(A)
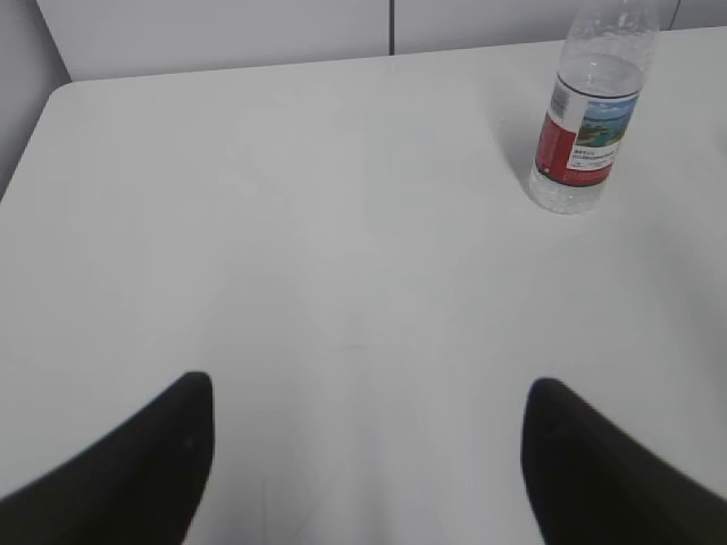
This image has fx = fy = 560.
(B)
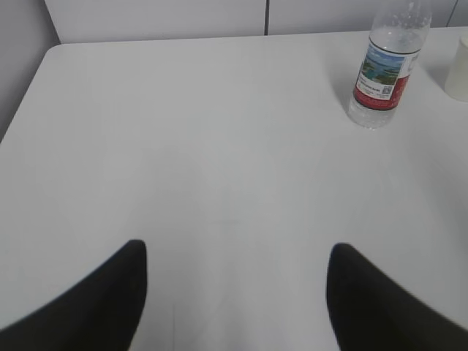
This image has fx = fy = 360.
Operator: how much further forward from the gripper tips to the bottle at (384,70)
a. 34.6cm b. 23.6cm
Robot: a
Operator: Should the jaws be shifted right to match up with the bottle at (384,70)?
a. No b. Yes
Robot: b
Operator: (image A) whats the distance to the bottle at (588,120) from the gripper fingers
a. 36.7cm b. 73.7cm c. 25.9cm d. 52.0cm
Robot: a
